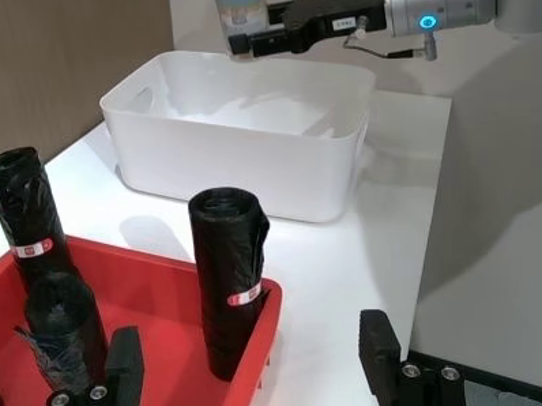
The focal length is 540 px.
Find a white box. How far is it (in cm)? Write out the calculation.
Location: (240, 151)
Opposite edges: (103, 116), (362, 148)
Apparent size = sqrt((362 - 103)^2 + (148 - 116)^2) = 261 px
Real size: about 28.2 cm
Depth = focal length * real size / apparent size = 540 * 28.2 / 261 = 58.3 cm
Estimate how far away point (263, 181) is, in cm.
57.5
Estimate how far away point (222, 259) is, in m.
0.361
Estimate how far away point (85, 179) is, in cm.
69.1
